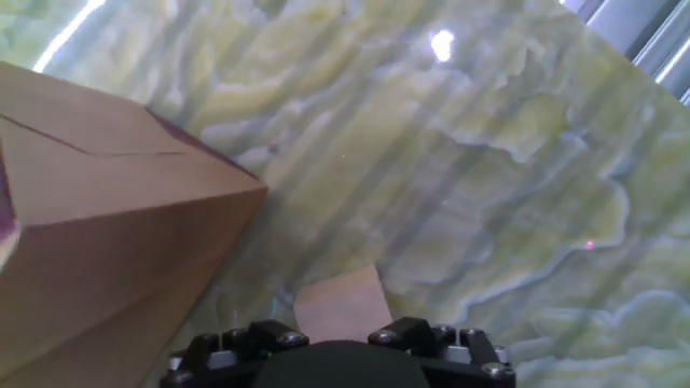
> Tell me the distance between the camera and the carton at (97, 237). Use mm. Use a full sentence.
From the lens, the carton at (97, 237) is about 119 millimeters away.
